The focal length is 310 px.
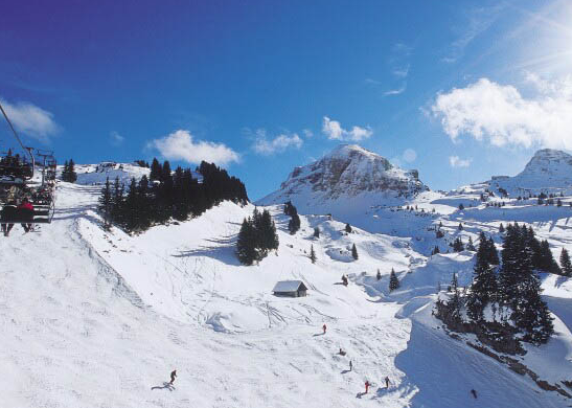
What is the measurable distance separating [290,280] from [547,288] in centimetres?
4681

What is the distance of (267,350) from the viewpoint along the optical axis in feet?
105

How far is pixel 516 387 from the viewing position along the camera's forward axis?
3104 centimetres

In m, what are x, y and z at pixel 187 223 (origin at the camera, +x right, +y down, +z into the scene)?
(-23.59, 4.80, 75.90)

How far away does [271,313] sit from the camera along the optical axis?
139 ft

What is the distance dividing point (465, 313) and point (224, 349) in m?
38.9

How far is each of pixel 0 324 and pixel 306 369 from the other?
25969mm

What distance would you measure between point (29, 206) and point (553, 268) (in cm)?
9207

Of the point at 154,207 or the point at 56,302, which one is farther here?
the point at 154,207

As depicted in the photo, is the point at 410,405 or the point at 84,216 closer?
the point at 410,405

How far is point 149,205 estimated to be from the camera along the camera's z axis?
6501 centimetres

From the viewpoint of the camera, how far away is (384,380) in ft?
98.8

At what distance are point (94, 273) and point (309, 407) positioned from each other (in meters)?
29.0

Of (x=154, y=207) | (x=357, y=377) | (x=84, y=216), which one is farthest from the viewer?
(x=154, y=207)

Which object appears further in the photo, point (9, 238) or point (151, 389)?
point (9, 238)

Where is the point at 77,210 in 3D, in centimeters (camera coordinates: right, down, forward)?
(-3935, 141, 6059)

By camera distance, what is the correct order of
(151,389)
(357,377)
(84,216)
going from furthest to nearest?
(84,216), (357,377), (151,389)

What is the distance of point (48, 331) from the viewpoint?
87.8ft

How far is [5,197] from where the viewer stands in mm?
16951

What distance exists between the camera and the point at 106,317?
31.0 metres

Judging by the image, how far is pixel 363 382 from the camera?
1146 inches

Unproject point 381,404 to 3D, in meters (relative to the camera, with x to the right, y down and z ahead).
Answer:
(8.22, 17.31, 26.14)

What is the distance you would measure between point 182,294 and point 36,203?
2830 cm
